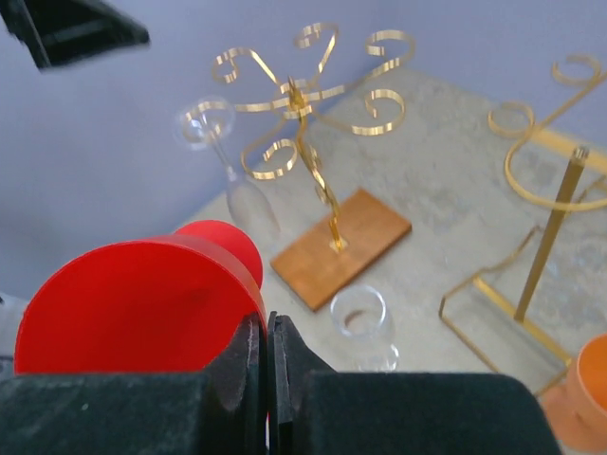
1. Check whether the surface at column 96, row 261 lies at a greater depth than the surface at column 585, row 223. Reply YES or NO.
NO
2. Determine whether the surface at column 239, row 36 or the surface at column 505, row 280 is closer to the camera. Tell me briefly.
The surface at column 505, row 280 is closer to the camera.
3. Work out how far the surface at column 488, row 358 is from the surface at column 505, row 280. (in millimetres) Tell me briefly.
Roughly 121 millimetres in a straight line.
4. Determine the distance from the surface at column 299, row 174 to the surface at column 585, row 223. (in millimetres) Tell me briefly.
Around 478 millimetres, point to point.
5. So how far away from us is the surface at column 488, row 358 in this picture? (in millimetres) Tell me briefly.
Estimated at 554 millimetres.
6. I'd like the distance from the camera to the surface at column 504, row 314. (in millimetres) Tell me briefly.
The depth is 582 millimetres.
7. Is the surface at column 299, row 174 more distant from the camera than 1400 millimetres? Reply YES or NO.
NO
8. Based on this photo, what's the distance between the surface at column 96, row 261 and the surface at column 504, row 314? (in millimetres) Tell me briefly.
Approximately 580 millimetres.
